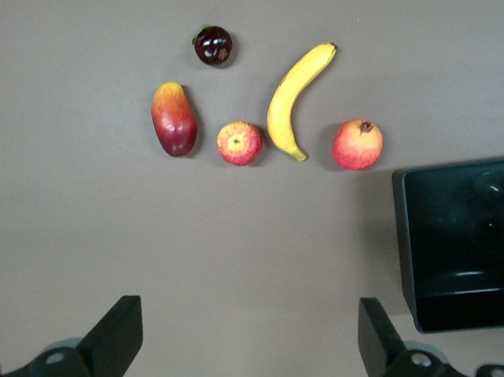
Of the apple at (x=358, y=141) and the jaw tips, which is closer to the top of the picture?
the apple at (x=358, y=141)
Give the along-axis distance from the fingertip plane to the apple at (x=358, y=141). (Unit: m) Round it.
roughly 0.38 m
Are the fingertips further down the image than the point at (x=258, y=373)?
no
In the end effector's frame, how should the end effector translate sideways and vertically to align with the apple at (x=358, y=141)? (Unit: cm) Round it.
13 cm to the right; 8 cm up
